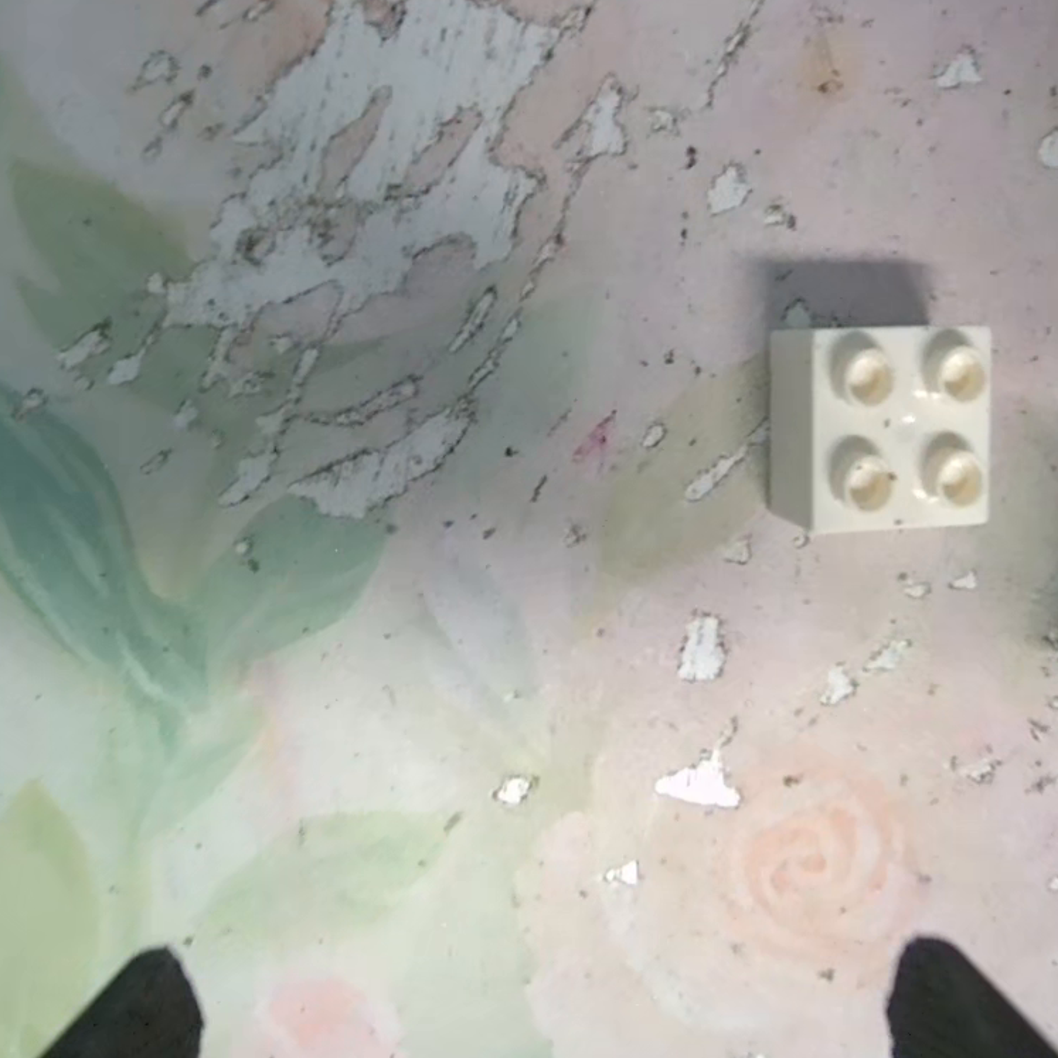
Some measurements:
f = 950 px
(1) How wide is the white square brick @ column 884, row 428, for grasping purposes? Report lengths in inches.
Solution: 1.4
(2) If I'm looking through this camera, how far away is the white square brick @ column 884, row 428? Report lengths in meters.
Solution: 0.156
